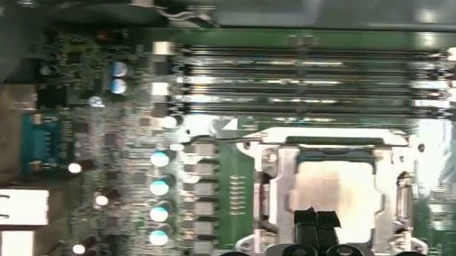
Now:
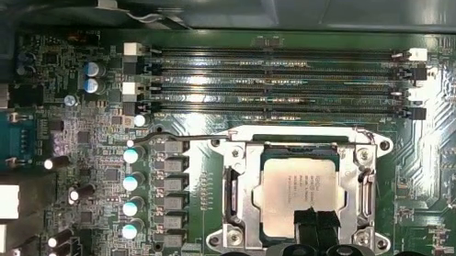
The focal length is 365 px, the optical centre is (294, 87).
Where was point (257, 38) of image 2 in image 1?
[290, 37]
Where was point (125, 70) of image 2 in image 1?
[154, 70]
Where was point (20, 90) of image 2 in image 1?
[46, 91]
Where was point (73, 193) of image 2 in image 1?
[98, 197]
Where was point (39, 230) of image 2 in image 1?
[63, 236]
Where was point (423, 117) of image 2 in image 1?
out of view
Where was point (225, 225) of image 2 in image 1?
[257, 230]
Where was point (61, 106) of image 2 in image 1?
[85, 108]
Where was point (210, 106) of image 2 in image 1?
[241, 108]
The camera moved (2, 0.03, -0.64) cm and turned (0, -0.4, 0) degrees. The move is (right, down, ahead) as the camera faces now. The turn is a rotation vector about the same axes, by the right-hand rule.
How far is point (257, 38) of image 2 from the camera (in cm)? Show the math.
Same point in image 1: (290, 37)
Lens distortion: small
With the camera's turn undone = (290, 37) rotated by (0, 0.4, 0) degrees = (293, 37)
Shift in x = 293 - 257 = 36 px
Pixels from centre = 293 - 294 = -1 px
Depth = (focal length × move right - pixels from centre × move ahead) / shift = (365 × 2 - (-1) × (-0.64)) / 36 = (730 - 0.64) / 36 = 729.36 / 36 = 20.3 cm
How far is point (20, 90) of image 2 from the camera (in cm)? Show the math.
Same point in image 1: (46, 91)
Lens distortion: small
With the camera's turn undone = (46, 91) rotated by (0, 0.4, 0) degrees = (50, 91)
Shift in x = 50 - 20 = 30 px
Pixels from centre = 50 - 294 = -244 px
Depth = (focal length × move right - pixels from centre × move ahead) / shift = (365 × 2 - (-244) × (-0.64)) / 30 = (730 - 156.16) / 30 = 573.84 / 30 = 19.1 cm
